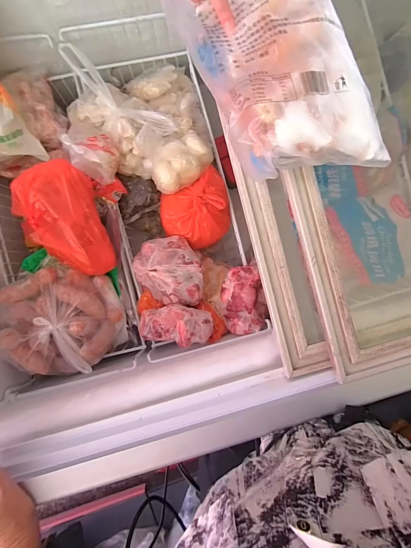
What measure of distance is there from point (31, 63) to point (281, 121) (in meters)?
0.708

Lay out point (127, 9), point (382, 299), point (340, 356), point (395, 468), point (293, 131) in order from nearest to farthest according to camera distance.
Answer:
point (395, 468) → point (293, 131) → point (340, 356) → point (382, 299) → point (127, 9)

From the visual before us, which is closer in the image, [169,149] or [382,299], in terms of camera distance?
[382,299]

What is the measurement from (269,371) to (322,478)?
8.66 inches

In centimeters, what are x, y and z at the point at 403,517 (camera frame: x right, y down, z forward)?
(13.1, 16.1, 18.1)

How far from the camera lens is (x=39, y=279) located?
0.658 metres

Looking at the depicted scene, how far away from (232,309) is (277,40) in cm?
49.7

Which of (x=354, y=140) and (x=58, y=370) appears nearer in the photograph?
(x=354, y=140)

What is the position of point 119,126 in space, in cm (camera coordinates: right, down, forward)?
(-19.2, -33.6, 69.4)

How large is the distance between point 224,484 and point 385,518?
0.191 meters

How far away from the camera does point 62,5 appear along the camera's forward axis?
60.1cm

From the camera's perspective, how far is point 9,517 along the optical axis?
1.191ft

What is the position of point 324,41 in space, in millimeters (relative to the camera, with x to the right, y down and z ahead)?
(135, -260, 320)

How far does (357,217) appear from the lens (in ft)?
1.790

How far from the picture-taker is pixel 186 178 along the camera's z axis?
0.704 metres

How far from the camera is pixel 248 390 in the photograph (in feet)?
1.442

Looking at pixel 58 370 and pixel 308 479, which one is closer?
pixel 308 479

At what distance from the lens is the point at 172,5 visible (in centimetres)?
38.2

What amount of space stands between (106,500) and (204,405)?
1048mm

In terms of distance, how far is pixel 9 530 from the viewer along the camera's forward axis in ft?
1.180

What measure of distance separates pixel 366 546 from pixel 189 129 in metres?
0.790

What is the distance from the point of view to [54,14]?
0.622m

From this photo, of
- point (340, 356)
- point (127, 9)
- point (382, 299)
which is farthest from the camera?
point (127, 9)
